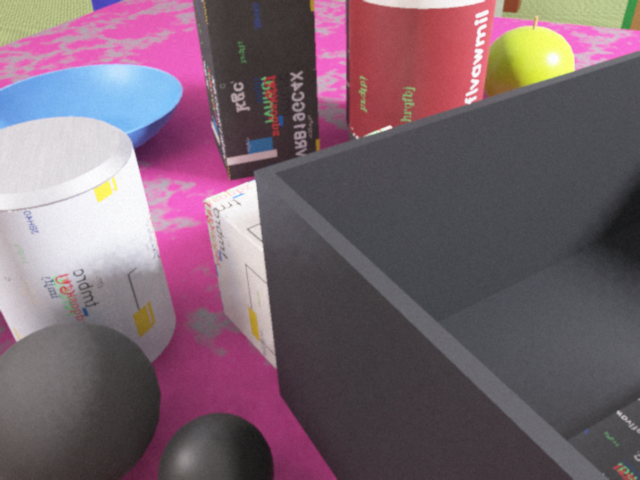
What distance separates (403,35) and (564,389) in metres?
0.204

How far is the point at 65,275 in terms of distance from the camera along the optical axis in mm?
232

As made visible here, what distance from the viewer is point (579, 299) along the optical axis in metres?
0.311

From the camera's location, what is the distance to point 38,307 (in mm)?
239

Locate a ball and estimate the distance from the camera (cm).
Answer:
(75, 404), 19.8 cm

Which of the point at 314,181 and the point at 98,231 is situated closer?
the point at 314,181

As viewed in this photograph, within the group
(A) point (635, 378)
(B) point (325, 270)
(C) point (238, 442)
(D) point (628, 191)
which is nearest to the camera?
(B) point (325, 270)

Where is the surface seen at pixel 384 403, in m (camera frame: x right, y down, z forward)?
(0.019, 0.048, 0.168)

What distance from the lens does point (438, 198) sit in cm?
25.0

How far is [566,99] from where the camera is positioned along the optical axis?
0.857 ft

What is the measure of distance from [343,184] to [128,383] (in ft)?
0.354

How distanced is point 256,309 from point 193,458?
8.5cm

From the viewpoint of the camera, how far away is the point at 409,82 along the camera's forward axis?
13.40 inches

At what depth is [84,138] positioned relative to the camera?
24.5 centimetres

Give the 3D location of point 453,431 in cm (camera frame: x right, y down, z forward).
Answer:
(3.2, 4.6, 13.8)

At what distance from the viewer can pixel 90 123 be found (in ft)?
0.843

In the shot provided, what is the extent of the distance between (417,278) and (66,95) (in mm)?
398
